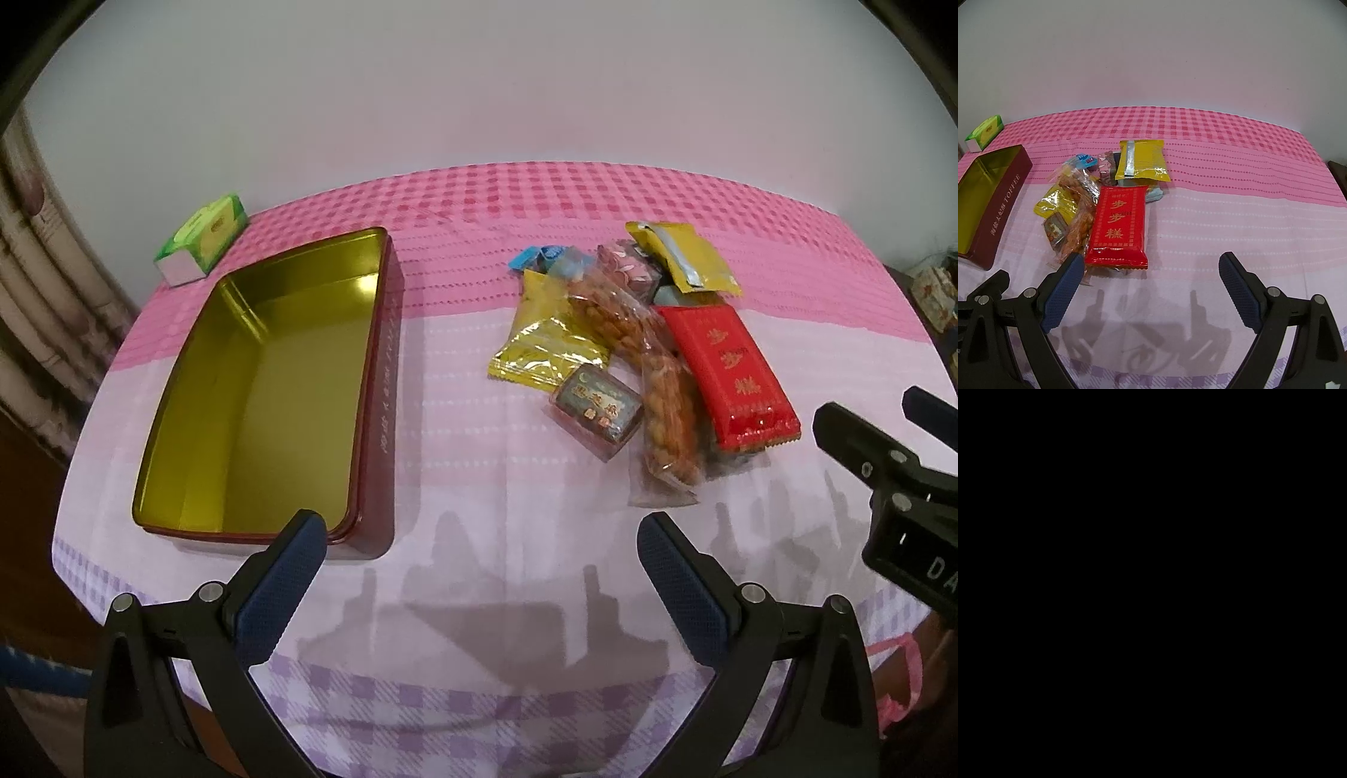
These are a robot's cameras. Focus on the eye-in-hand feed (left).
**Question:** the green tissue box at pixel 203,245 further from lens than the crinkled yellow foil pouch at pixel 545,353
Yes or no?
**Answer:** yes

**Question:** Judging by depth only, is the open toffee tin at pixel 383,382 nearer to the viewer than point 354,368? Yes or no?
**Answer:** yes

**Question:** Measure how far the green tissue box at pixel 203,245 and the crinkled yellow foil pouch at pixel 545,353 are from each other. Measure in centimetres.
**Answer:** 46.6 cm

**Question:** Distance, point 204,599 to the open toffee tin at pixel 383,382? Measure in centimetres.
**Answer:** 15.9 cm

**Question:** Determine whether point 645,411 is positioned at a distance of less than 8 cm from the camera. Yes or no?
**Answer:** no

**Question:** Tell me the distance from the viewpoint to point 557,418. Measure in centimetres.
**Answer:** 21.3 cm

